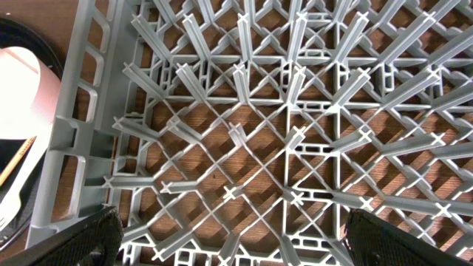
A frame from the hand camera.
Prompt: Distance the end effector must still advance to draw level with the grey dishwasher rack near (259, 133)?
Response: The grey dishwasher rack near (259, 133): 19.3cm.

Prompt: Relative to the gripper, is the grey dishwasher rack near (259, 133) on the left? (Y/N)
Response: N.

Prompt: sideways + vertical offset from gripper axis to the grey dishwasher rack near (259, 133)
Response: The gripper should go 2.8cm to the right and 5.0cm down.

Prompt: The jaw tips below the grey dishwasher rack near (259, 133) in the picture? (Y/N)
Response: Y.

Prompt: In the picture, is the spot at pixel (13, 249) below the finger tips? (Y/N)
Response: Y.

